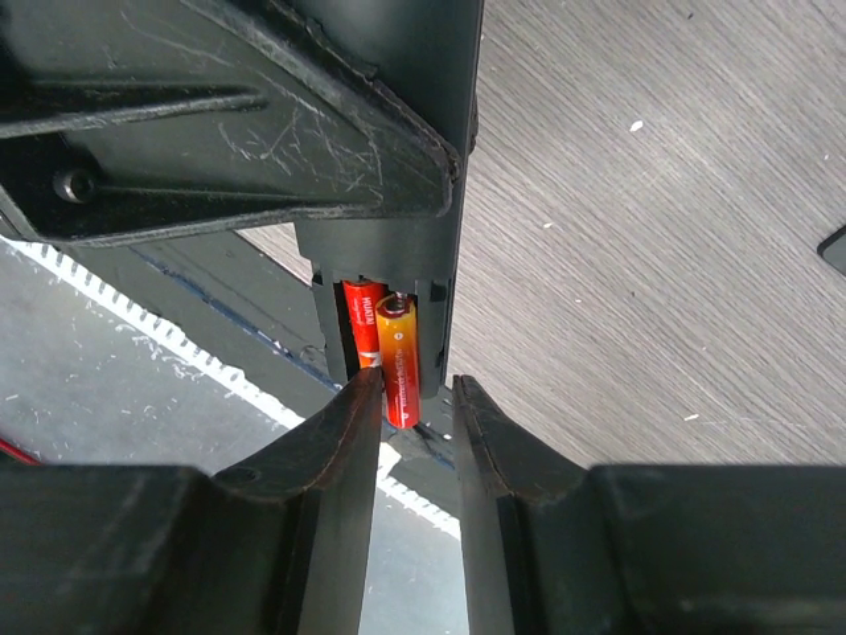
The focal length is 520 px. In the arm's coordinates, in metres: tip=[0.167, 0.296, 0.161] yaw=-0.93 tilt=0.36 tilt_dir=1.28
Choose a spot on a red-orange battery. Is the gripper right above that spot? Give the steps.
Red-orange battery: pixel (362, 296)
Spot straight below the gripper: (415, 379)
Error right in the picture ≈ -0.012 m
Error up in the picture ≈ 0.030 m
Picture right, in the arm's axes = (cos(yaw), sin(yaw)) = (cos(-0.93), sin(-0.93)) = (0.598, -0.802)
Picture up, in the arm's axes = (-sin(yaw), cos(yaw)) = (0.802, 0.598)
Move = error right × picture right + error up × picture up = -0.012 × (0.598, -0.802) + 0.030 × (0.802, 0.598) = (0.017, 0.028) m
New position = tip + move = (0.167, 0.296) + (0.017, 0.028) = (0.184, 0.324) m
Length of the move = √(0.017² + 0.028²) = 0.033 m
Lined up (within 0.02 m)? 0.033 ≥ 0.02, so no
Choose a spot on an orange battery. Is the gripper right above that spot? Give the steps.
Orange battery: pixel (394, 311)
Spot straight below the gripper: (415, 379)
Error right in the picture ≈ -0.004 m
Error up in the picture ≈ 0.027 m
Picture right, in the arm's axes = (cos(yaw), sin(yaw)) = (cos(-0.93), sin(-0.93)) = (0.598, -0.802)
Picture up, in the arm's axes = (-sin(yaw), cos(yaw)) = (0.802, 0.598)
Move = error right × picture right + error up × picture up = -0.004 × (0.598, -0.802) + 0.027 × (0.802, 0.598) = (0.019, 0.019) m
New position = tip + move = (0.167, 0.296) + (0.019, 0.019) = (0.186, 0.315) m
Length of the move = √(0.019² + 0.019²) = 0.027 m
Lined up (within 0.02 m)? 0.027 ≥ 0.02, so no
